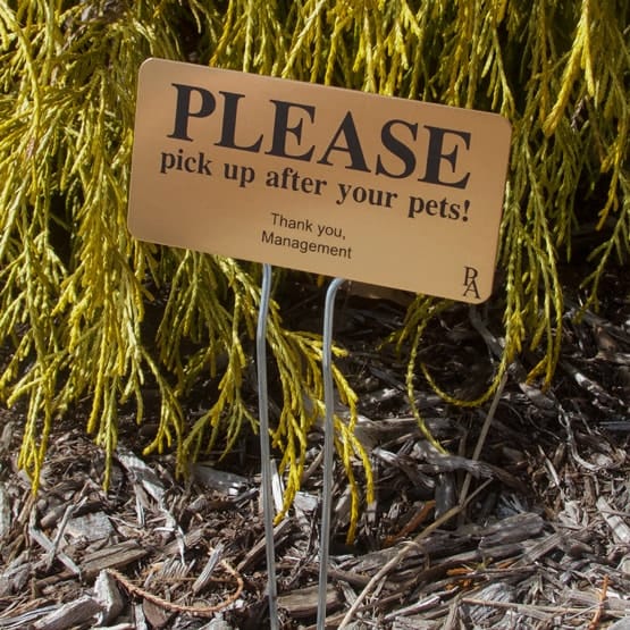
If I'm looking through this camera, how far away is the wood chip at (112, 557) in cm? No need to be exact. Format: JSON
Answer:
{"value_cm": 63}
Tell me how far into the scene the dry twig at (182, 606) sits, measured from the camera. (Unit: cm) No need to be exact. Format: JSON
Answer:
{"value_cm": 60}
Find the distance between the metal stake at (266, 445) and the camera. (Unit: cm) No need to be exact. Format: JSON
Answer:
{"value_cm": 55}
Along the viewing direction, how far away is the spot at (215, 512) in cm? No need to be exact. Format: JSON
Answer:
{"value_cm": 66}
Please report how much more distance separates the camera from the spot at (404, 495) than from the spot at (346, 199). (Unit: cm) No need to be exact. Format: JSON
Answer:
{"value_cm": 16}
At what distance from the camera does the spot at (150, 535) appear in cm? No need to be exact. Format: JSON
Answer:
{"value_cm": 65}
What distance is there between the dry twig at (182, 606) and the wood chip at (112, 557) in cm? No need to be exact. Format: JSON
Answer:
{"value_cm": 5}
